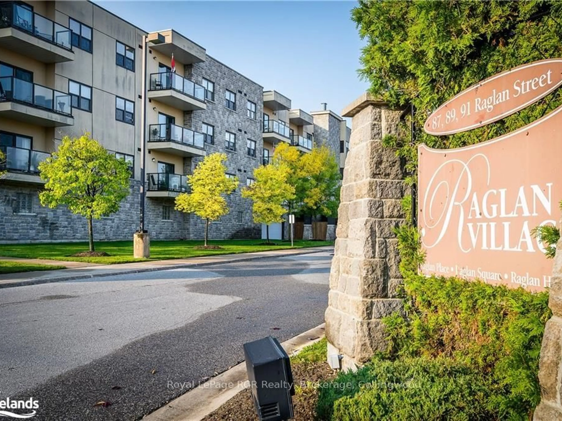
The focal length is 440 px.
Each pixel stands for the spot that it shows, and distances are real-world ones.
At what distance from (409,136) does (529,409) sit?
2509mm

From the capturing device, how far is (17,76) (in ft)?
73.8

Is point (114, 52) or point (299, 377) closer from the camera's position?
point (299, 377)

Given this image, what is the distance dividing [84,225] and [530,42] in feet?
86.0

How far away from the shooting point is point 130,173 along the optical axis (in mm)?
20063

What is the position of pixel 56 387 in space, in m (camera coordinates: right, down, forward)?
(-2.27, 1.79, 4.46)

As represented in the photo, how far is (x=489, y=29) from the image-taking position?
338cm

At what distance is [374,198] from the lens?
13.7ft

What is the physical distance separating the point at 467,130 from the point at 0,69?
24.4 meters

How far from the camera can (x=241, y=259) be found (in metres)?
19.5

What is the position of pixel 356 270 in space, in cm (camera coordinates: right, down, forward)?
(73, 58, 420)

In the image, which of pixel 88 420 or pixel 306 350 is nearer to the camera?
pixel 88 420

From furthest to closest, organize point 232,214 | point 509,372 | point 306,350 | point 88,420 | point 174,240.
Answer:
point 232,214, point 174,240, point 306,350, point 88,420, point 509,372

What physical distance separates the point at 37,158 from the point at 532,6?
76.3 feet

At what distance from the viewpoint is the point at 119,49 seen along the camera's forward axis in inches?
1114

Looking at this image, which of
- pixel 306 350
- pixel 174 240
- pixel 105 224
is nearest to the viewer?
pixel 306 350

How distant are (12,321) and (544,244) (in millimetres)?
7750

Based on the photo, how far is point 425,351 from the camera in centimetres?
387

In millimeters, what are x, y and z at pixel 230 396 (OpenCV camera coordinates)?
(-462, 1718, 4026)

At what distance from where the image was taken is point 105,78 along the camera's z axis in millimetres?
27164

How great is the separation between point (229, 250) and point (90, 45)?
14929 millimetres

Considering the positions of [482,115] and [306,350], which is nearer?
[482,115]

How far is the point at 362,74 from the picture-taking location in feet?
14.1
